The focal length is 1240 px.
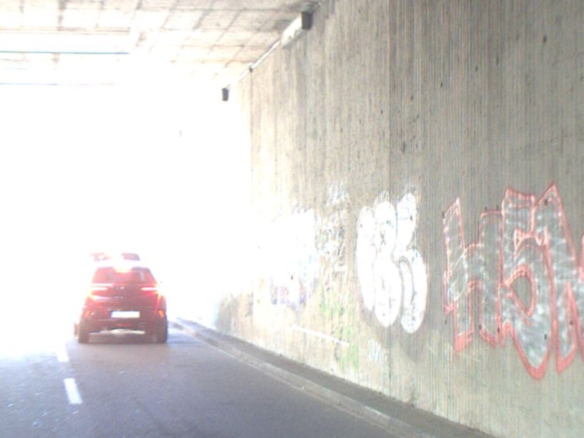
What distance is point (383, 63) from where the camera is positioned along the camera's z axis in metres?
14.2

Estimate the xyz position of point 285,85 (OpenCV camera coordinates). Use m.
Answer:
(-0.11, -2.04, 19.93)

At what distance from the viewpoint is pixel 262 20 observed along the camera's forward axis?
18157mm

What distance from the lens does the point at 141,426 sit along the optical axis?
12392 mm

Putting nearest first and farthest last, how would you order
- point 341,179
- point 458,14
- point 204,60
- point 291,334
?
point 458,14 < point 341,179 < point 291,334 < point 204,60

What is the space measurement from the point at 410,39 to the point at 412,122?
2.84ft

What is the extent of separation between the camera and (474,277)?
11.3 metres

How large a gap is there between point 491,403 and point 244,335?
13115mm

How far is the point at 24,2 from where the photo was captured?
16324 millimetres

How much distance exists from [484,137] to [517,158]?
2.48ft

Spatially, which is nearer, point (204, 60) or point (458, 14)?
point (458, 14)

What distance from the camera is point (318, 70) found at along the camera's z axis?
17659mm

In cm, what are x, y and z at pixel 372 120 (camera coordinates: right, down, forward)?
(95, -111, 1476)

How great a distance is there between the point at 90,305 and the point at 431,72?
42.0 ft

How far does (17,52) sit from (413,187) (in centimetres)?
991

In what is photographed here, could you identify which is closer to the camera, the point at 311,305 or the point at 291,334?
the point at 311,305

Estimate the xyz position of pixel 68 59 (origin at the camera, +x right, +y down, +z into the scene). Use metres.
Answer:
(-3.79, -2.58, 20.98)

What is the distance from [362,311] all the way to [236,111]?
33.6 ft

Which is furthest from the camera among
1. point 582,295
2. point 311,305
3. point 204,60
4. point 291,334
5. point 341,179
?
point 204,60

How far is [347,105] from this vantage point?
52.0 feet

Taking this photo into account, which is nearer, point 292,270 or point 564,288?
point 564,288

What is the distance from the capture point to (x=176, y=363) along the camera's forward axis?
20.3 meters

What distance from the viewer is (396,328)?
13761 mm
